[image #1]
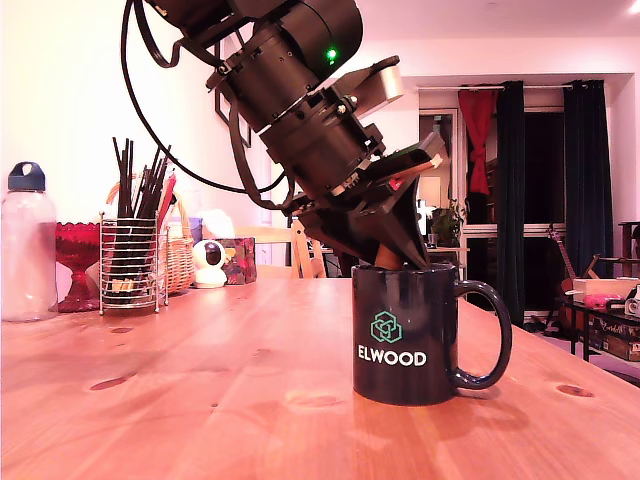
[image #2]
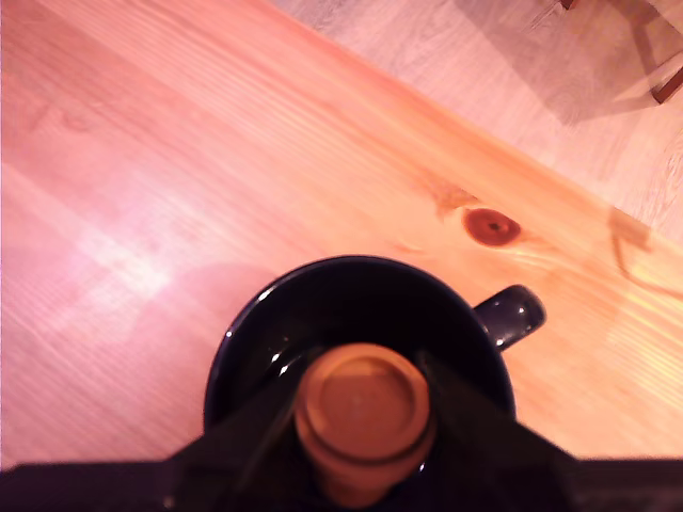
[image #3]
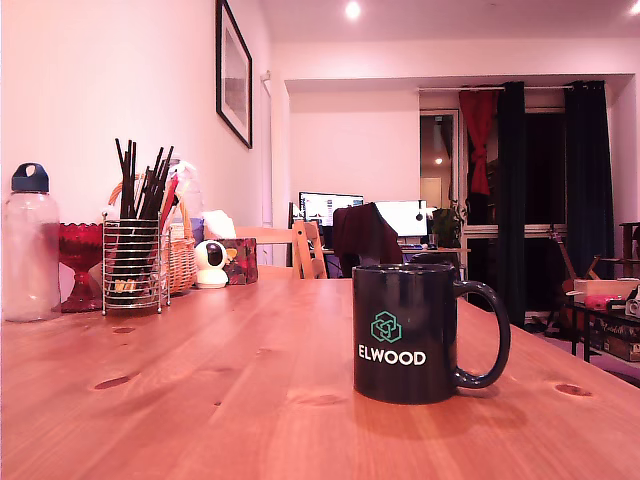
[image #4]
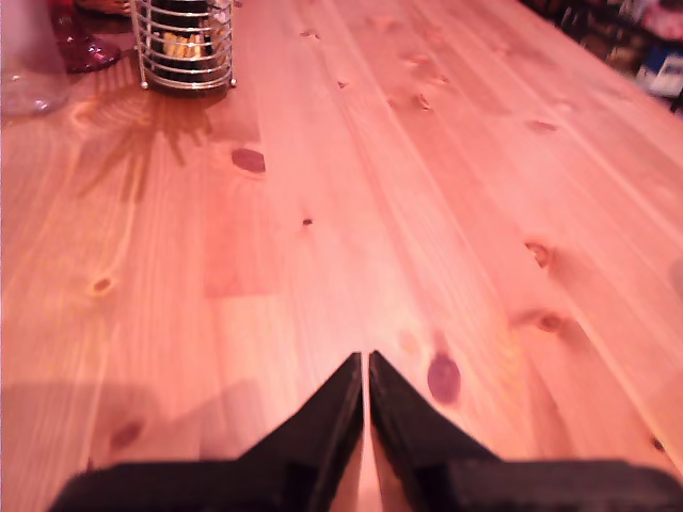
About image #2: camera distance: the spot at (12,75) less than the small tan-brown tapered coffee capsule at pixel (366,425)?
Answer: Nope.
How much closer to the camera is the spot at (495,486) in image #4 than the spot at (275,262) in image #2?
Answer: 18.3 cm.
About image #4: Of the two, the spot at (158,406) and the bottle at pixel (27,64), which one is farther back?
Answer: The bottle at pixel (27,64).
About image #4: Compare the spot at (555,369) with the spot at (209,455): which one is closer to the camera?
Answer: The spot at (209,455).
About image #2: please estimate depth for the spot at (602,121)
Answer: 124.8 cm.
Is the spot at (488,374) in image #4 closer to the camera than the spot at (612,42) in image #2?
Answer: Yep.
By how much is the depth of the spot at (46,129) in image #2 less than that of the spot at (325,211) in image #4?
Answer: 10.9 cm.
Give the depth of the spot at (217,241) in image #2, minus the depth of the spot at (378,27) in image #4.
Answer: -43.7 cm.
